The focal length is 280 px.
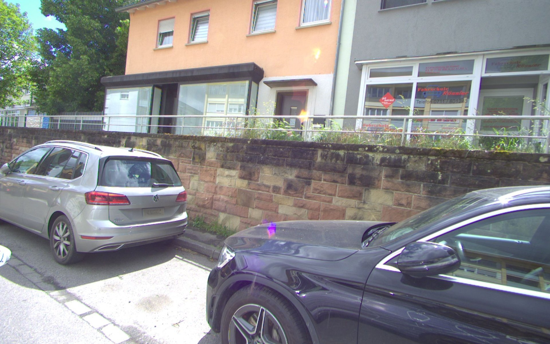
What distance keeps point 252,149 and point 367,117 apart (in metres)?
2.08

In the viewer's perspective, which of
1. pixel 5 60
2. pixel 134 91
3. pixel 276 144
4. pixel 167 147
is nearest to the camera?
pixel 276 144

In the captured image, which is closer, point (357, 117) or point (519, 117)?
point (519, 117)

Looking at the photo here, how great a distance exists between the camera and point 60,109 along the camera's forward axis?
50.8 feet

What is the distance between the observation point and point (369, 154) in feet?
13.8

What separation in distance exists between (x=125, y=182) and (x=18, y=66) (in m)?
22.9

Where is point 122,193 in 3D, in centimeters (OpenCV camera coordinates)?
(-201, 17, 370)

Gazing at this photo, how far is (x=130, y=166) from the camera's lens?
386 cm

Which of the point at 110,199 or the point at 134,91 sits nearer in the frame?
the point at 110,199

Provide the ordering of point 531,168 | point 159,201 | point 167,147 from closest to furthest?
point 531,168
point 159,201
point 167,147

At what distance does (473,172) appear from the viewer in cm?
354

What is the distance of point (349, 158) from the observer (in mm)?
4318

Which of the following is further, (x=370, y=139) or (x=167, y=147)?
(x=167, y=147)

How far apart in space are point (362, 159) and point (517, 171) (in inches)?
70.6

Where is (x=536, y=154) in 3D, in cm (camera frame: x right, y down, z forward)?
(305, -28, 331)

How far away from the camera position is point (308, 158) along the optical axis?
4676 mm

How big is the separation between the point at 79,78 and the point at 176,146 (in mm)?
11891

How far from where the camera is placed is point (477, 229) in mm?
1492

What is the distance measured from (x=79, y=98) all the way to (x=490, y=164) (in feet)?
56.2

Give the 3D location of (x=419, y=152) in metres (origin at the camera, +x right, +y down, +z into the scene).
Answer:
(1.94, -0.35, 3.83)

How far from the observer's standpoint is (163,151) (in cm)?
661

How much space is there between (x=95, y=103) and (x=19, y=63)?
1068cm

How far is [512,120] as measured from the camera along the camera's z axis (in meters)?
3.51
